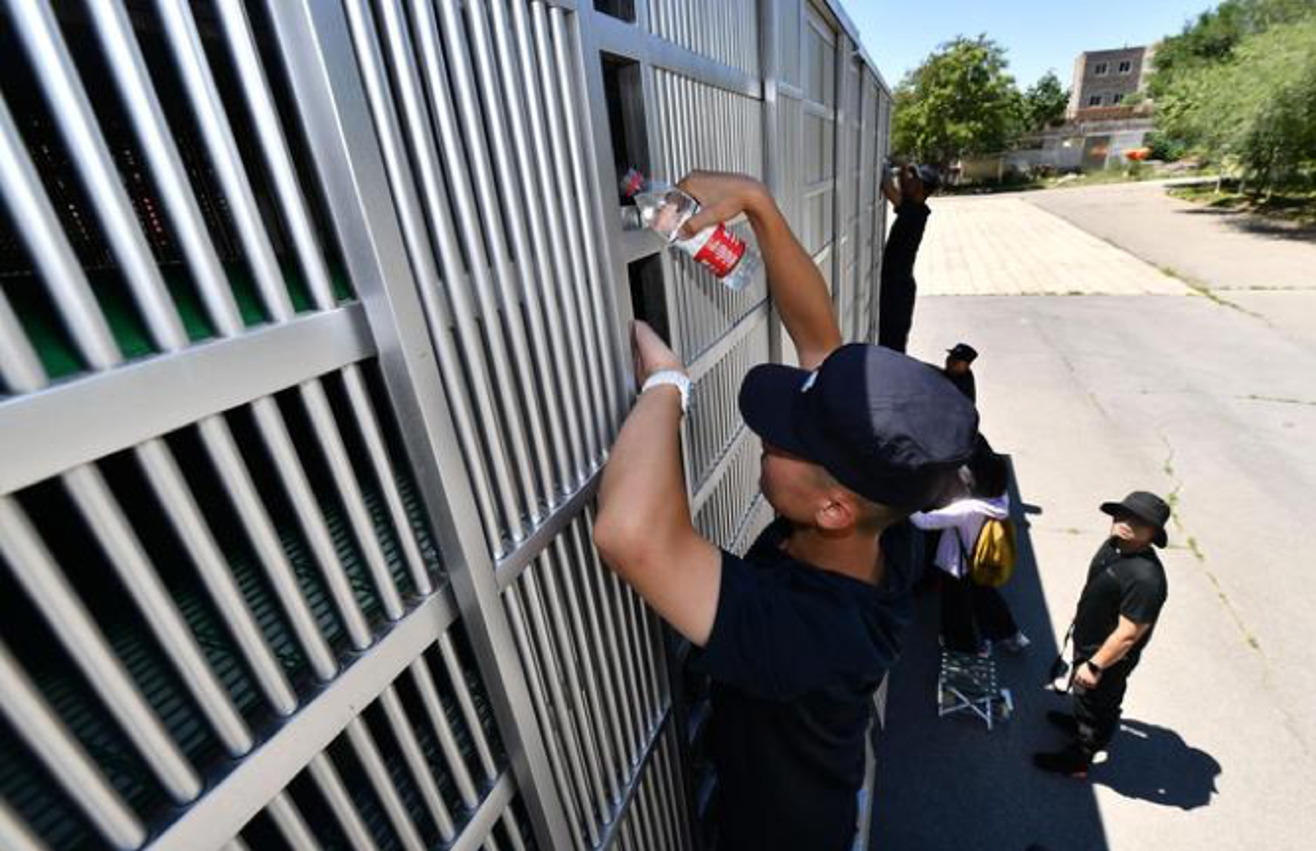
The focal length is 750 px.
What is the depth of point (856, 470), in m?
0.78
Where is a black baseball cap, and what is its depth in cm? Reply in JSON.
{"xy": [866, 421], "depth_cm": 76.6}
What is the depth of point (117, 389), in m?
0.45
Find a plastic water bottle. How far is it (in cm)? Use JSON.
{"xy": [702, 243], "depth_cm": 94.3}
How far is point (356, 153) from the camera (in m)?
0.53
